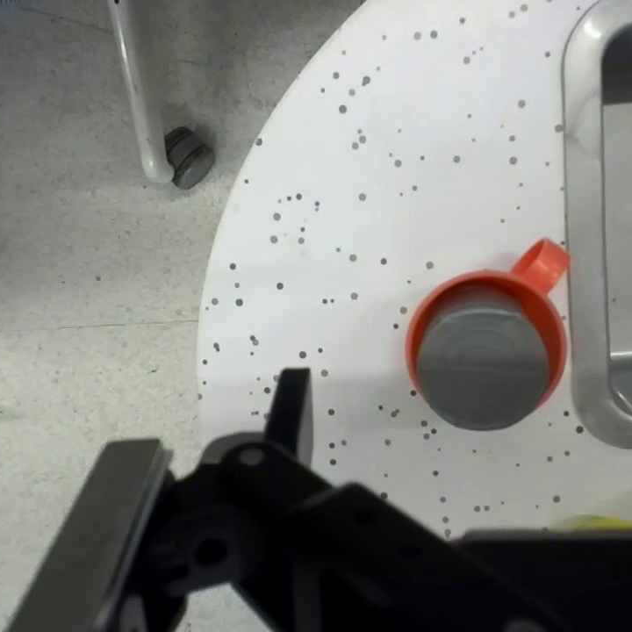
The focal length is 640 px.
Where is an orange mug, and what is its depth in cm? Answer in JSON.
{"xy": [488, 341], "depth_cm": 20.0}
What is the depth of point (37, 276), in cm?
85.8
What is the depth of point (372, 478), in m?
0.278
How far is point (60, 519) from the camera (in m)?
0.914
